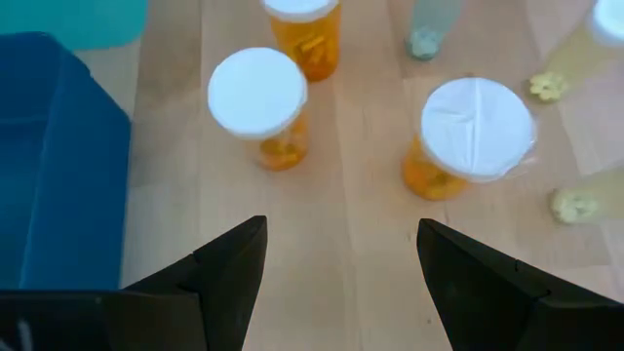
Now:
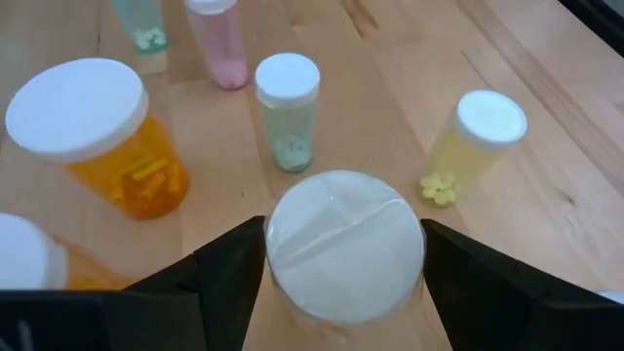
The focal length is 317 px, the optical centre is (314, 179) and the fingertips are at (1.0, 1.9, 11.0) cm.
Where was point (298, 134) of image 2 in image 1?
[436, 26]
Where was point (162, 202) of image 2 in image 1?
[323, 70]
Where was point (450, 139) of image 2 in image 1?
[575, 39]
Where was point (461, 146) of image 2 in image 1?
[586, 48]
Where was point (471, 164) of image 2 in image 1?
[588, 63]
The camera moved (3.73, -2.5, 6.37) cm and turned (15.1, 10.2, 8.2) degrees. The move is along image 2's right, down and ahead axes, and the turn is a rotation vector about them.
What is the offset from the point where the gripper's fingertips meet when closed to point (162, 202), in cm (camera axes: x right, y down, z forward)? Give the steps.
Same point in image 1: (323, 70)
Lens distortion: small
Corrected for the turn = (323, 70) rotated by (-15.1, -10.2, -8.2) degrees = (258, 160)
Disparity in x = 258 - 162 = 96 px
Pixels from centre = 258 - 314 = -56 px
Depth = (focal length * move right - pixels from centre * move ahead) / disparity = (317 * 3.73 - (-56) * 6.37) / 96 = (1182.41 - (-356.72)) / 96 = 1539.13 / 96 = 16.0 cm
Right of the camera = (x - centre x) * depth / focal length = (162 - 314) * 16.0 / 317 = -7.7 cm
Down from the camera = (y - centre y) * depth / focal length = (202 - 179) * 16.0 / 317 = 1.2 cm
Offset = (right, down, depth) - fingertips = (-7.7, 1.2, 16.0) - (1.0, 1.9, 11.0) = (-8.7, -0.7, 5.0) cm
If I closed now, would that point be between the fingertips? no
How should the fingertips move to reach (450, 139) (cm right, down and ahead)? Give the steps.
Same point in image 1: (575, 39)
Lens distortion: small, but the shift is too small to rely on once the turn is undone
Depth: about 13.5 cm
Right of the camera = (x - centre x) * depth / focal length = (450 - 314) * 13.5 / 317 = 5.8 cm
Down from the camera = (y - centre y) * depth / focal length = (139 - 179) * 13.5 / 317 = -1.7 cm
Offset = (right, down, depth) - fingertips = (5.8, -1.7, 13.5) - (1.0, 1.9, 11.0) = (4.8, -3.6, 2.5) cm
If I closed now, would that point be between the fingertips? no
